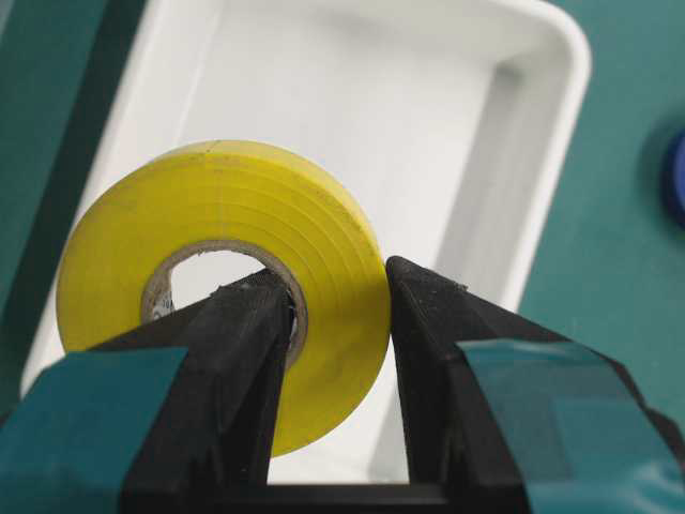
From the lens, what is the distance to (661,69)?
391 millimetres

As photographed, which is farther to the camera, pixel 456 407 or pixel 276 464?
pixel 276 464

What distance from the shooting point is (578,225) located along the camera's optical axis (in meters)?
0.389

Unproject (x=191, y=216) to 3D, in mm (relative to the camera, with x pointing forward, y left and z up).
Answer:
(140, 29, 7)

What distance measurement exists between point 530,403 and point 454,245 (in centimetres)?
30.4

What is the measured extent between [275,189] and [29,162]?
0.293m

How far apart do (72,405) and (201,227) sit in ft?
0.198

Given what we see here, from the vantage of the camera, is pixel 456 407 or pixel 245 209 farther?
pixel 245 209

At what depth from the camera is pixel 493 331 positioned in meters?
0.107

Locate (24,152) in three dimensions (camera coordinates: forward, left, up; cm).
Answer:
(38.2, 17.3, 5.6)

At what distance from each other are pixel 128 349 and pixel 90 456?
0.026m

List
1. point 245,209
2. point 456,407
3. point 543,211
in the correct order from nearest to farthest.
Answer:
point 456,407, point 245,209, point 543,211

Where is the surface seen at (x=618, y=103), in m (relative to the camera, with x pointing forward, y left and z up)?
(0.391, -0.164, 0.085)

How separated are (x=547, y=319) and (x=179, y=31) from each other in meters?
0.258

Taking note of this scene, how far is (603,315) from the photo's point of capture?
0.388 m

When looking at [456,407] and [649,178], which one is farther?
[649,178]

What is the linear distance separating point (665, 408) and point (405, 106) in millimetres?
228

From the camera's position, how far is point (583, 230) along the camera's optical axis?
389mm

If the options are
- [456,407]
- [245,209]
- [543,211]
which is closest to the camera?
[456,407]

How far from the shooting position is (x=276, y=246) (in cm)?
14.2

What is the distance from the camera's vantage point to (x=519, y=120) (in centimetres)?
38.3

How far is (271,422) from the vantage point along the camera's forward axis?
0.134 m

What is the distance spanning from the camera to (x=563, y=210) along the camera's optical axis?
38.9cm
